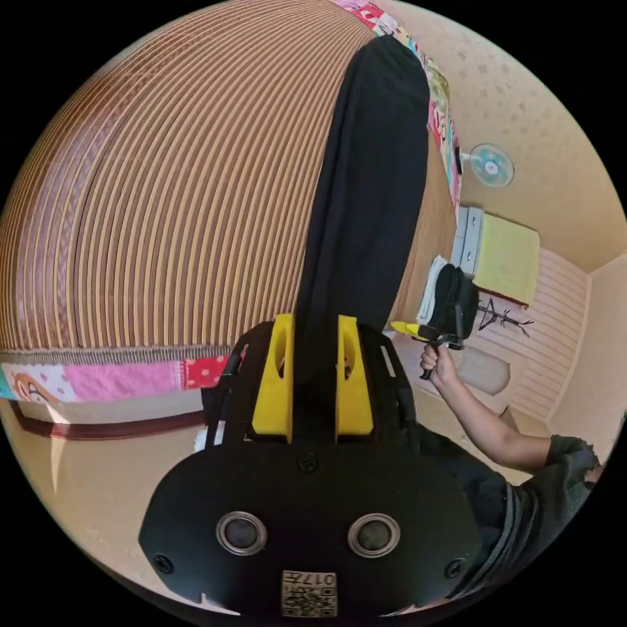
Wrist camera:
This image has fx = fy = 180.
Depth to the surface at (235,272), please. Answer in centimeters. approx. 19.6 centimeters
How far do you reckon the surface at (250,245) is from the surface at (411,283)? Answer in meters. approx. 0.569 meters
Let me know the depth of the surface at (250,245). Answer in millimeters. approx. 196 millimeters
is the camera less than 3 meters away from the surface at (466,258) yes
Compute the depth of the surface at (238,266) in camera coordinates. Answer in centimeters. approx. 19.6 centimeters
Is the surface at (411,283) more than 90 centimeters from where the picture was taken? no
